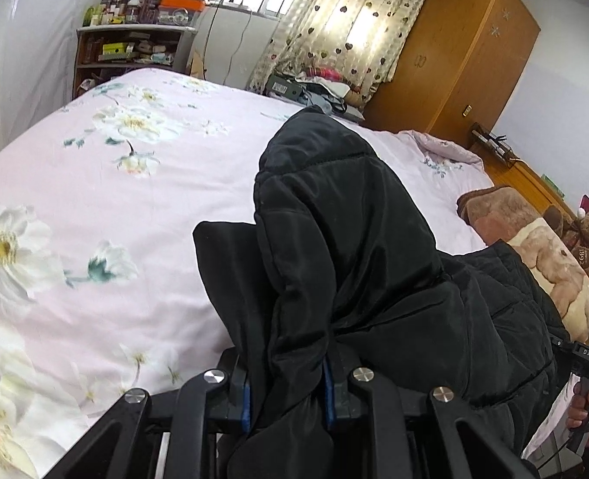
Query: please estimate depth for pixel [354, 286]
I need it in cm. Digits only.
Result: 11.8
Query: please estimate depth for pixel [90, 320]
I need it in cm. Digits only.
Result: 19.0
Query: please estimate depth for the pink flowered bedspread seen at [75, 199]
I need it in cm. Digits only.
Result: 26.1
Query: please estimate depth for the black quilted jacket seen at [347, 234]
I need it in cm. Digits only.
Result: 11.1
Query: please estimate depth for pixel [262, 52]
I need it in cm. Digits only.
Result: 152.5
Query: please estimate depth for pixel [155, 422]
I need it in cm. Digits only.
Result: 5.4
